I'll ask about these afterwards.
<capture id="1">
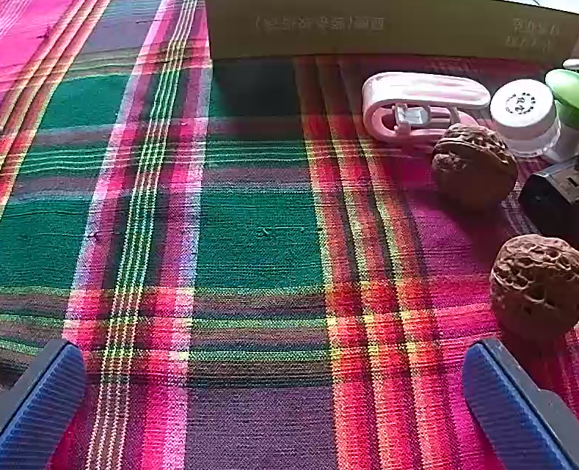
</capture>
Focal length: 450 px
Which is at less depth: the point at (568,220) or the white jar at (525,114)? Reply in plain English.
Measured from the camera, the closer of the point at (568,220) and the white jar at (525,114) is the point at (568,220).
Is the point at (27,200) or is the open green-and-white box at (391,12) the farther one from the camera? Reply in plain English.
In terms of distance to the camera, between the point at (27,200) and the open green-and-white box at (391,12) the larger belongs to the open green-and-white box at (391,12).
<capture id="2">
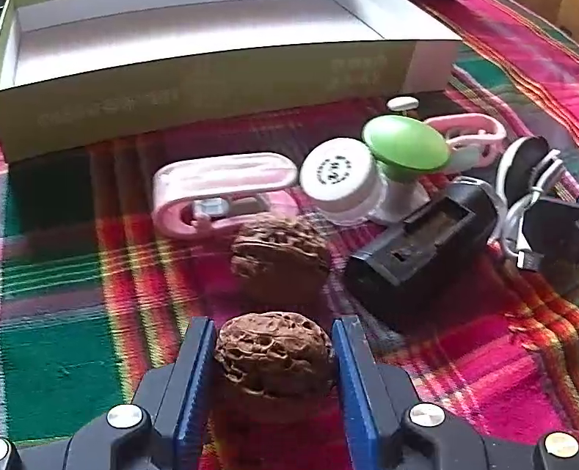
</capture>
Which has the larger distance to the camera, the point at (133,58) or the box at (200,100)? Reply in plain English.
Between the point at (133,58) and the box at (200,100), the greater distance from the camera belongs to the point at (133,58).
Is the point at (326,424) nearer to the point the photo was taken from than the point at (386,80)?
yes
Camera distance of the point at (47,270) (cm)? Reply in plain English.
The camera's distance to the point at (47,270) comes out to 13.7 centimeters.
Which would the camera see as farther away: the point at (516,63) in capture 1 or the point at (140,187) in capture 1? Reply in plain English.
Ranking the point at (516,63) in capture 1 and the point at (140,187) in capture 1 by depth, the farther comes out as the point at (516,63) in capture 1.
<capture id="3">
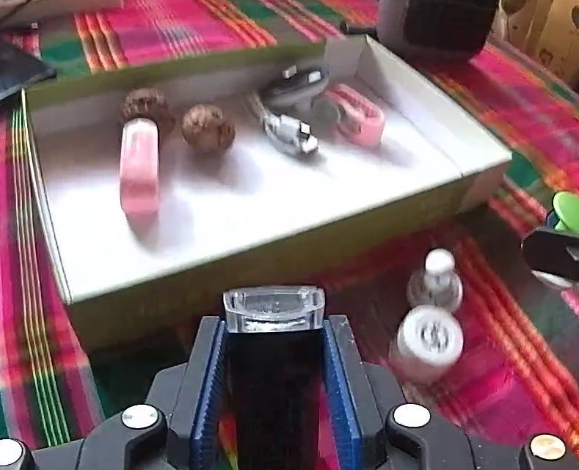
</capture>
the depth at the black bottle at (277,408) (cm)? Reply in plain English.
The distance between the lens and the black bottle at (277,408) is 10.6 centimeters.
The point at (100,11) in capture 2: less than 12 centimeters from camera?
no
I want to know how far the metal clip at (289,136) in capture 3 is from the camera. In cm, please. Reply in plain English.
The image puts the metal clip at (289,136) in capture 3 at a depth of 25.1 centimeters.
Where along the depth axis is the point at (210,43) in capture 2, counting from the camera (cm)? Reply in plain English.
The camera sees the point at (210,43) in capture 2 at a depth of 24.9 centimeters.
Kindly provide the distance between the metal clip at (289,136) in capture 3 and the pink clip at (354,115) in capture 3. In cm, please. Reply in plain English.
A string stretched from the metal clip at (289,136) in capture 3 to the pink clip at (354,115) in capture 3 would measure 4.5 centimeters.
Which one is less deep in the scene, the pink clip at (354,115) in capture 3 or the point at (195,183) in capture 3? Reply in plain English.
In the comparison between the pink clip at (354,115) in capture 3 and the point at (195,183) in capture 3, the closer to the camera is the point at (195,183) in capture 3.
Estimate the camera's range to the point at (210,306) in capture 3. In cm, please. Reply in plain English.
The range from the camera to the point at (210,306) in capture 3 is 17.8 centimeters.
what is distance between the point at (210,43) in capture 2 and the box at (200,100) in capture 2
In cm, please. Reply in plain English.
Measured in 3D, the distance from the point at (210,43) in capture 2 to the box at (200,100) in capture 2 is 8.4 centimeters.
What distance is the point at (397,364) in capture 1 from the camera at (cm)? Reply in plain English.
From the lens, the point at (397,364) in capture 1 is about 11.5 centimeters away.
